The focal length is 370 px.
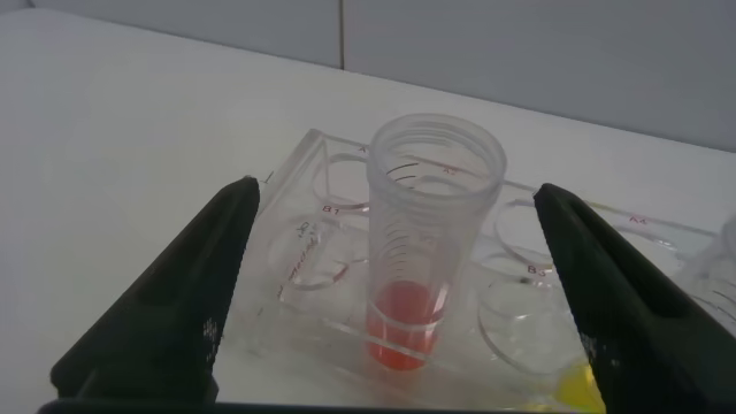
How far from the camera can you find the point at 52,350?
0.562 ft

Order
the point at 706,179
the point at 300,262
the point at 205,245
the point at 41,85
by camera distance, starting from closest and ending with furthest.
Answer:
the point at 205,245 → the point at 300,262 → the point at 706,179 → the point at 41,85

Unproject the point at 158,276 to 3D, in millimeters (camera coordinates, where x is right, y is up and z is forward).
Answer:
(-45, -14, 80)

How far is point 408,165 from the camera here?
26.1cm

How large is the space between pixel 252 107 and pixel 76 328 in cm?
19.5

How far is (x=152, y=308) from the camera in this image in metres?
0.074

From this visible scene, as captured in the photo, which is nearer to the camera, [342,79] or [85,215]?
[85,215]

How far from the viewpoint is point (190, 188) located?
243 mm

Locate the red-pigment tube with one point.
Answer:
(431, 230)

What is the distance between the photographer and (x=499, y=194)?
0.237 meters

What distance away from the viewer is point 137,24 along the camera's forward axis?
15.11 inches

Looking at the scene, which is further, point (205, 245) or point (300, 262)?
point (300, 262)

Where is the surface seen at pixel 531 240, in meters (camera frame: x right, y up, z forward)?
(0.096, -0.017, 0.215)

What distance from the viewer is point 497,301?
18.5 centimetres

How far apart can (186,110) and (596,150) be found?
0.318 meters

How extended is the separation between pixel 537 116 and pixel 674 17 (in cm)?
9.9

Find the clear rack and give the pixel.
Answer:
[322, 248]

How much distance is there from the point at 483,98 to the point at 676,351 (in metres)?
0.279

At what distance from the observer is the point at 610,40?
0.256 m
